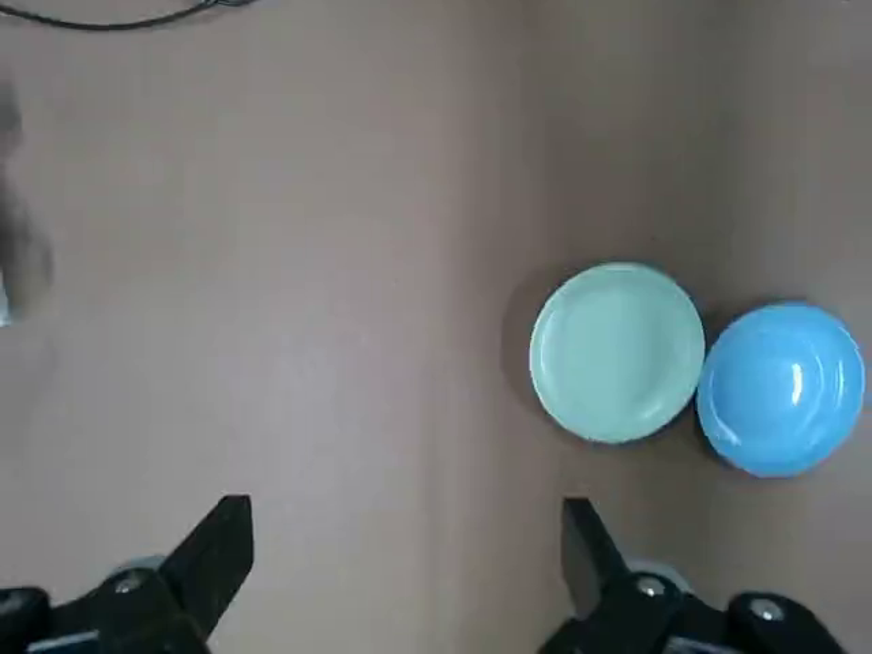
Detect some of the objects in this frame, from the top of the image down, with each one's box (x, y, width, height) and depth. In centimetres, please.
- mint green plate: [530, 263, 174, 181]; 59.8 cm
- blue bowl: [696, 304, 169, 173]; 60.7 cm

